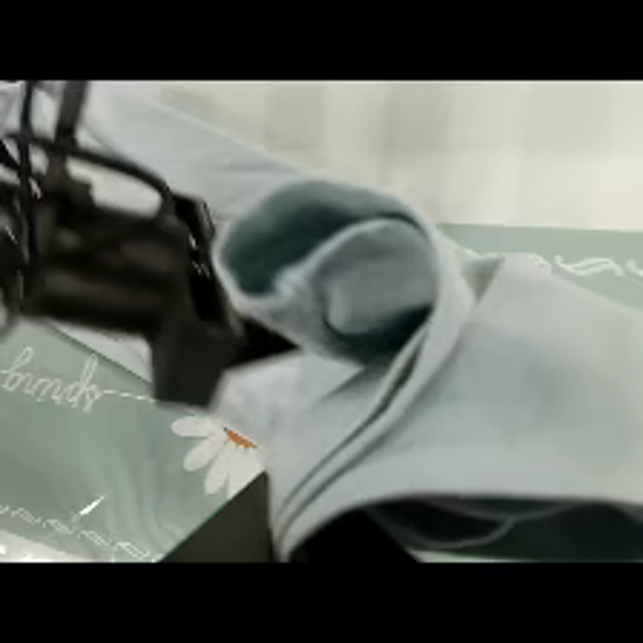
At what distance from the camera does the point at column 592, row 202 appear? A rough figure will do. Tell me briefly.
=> Estimated at 36 cm.
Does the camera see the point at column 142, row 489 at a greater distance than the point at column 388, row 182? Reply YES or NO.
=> YES
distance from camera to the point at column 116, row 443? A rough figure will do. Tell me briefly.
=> The depth is 51 cm.
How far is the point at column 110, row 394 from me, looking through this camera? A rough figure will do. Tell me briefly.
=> 51 cm from the camera.
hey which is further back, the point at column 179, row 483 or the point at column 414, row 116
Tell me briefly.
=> The more distant is the point at column 179, row 483.
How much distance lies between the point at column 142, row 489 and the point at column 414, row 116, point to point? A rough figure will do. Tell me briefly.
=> Approximately 33 cm.
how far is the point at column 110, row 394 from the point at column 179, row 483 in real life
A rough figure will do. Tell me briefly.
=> ~9 cm
